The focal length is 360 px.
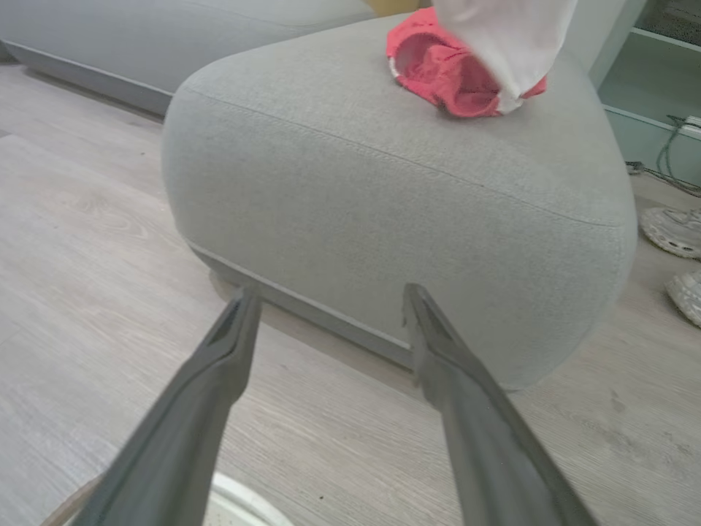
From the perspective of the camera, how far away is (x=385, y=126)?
0.386 metres

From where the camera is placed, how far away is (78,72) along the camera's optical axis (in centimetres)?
107.8

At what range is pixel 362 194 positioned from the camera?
0.385 meters

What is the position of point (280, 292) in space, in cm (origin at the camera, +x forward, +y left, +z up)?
(53.1, 10.5, -4.4)

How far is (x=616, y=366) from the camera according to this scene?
0.674m

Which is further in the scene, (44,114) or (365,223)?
(44,114)

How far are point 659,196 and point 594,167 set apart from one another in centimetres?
128.5

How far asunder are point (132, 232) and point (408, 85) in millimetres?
618

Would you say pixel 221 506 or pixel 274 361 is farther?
pixel 274 361

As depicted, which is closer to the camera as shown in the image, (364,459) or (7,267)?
(364,459)

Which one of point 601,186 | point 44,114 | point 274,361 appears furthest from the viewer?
point 44,114

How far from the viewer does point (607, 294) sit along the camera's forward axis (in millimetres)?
351

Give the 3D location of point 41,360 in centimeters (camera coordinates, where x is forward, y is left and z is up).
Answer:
(50.1, 45.2, -14.3)

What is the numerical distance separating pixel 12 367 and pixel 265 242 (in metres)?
0.410

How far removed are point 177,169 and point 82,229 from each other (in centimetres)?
38.4

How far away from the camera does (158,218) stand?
76.2 cm

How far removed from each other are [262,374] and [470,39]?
506 mm

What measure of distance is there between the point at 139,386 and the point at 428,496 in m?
0.422

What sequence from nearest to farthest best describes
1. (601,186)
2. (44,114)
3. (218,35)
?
(601,186)
(218,35)
(44,114)

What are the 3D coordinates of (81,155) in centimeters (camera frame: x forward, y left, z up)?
(89.3, 70.6, 28.2)

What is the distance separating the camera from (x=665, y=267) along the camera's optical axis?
94.4 cm

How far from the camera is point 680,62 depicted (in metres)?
1.266

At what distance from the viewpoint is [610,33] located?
1.209 metres
